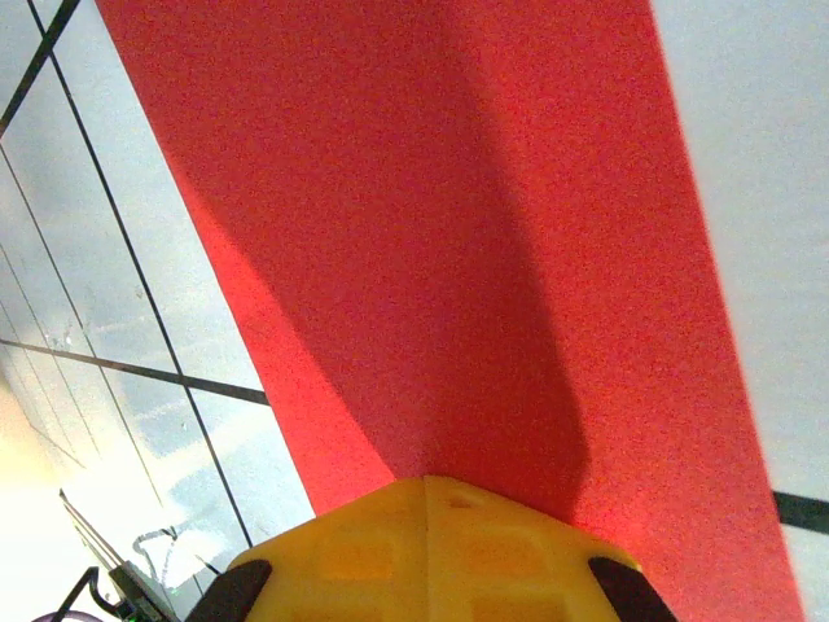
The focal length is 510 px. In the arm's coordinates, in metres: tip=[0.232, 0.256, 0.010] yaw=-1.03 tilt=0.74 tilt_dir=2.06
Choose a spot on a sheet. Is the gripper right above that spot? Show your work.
Sheet: pixel (428, 220)
Going straight down, the gripper lands at: (430, 500)
Gap right in the picture ≈ 0.003 m
Gap up in the picture ≈ 0.053 m
Picture right, in the arm's axes = (cos(yaw), sin(yaw)) = (cos(-1.03), sin(-1.03)) = (0.515, -0.857)
Picture up, in the arm's axes = (-sin(yaw), cos(yaw)) = (0.857, 0.515)
Move = gap right × picture right + gap up × picture up = 0.003 × (0.515, -0.857) + 0.053 × (0.857, 0.515) = (0.047, 0.025) m
Goal = tip + move = (0.232, 0.256) + (0.047, 0.025) = (0.279, 0.281) m
Length of the move = √(0.047² + 0.025²) = 0.053 m
Lined up (within 0.02 m)? 0.053 ≥ 0.02, so no
